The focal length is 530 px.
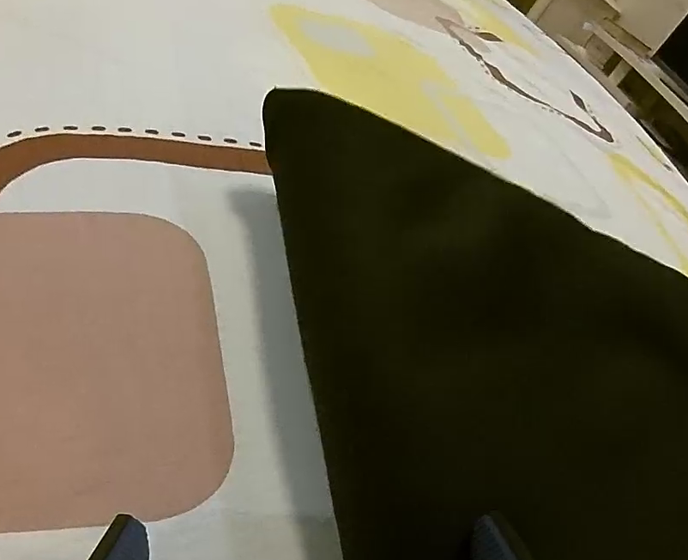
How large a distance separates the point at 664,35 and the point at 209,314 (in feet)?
8.33

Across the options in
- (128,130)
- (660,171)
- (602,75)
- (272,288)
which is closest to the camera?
(272,288)

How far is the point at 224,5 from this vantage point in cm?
38.3

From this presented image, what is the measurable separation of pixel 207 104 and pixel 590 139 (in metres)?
0.49

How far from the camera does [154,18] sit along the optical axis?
321mm

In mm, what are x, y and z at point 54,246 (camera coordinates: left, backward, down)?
(100, -165, -16)

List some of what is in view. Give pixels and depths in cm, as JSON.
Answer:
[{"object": "bed", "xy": [49, 369], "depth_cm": 13.6}]

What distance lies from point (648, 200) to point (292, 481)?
0.57 meters

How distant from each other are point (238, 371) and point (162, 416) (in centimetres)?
3.1

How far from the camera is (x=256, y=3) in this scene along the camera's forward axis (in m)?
0.41

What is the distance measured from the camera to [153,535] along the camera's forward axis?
119mm

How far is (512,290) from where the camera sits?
188 millimetres

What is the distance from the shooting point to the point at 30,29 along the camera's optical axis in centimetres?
25.9

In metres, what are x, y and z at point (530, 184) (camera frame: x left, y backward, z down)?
(-0.143, -0.384, -0.078)

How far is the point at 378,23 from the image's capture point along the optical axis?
505 millimetres

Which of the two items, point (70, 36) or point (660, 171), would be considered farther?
point (660, 171)

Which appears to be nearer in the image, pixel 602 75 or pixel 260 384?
pixel 260 384

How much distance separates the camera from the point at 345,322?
0.514ft
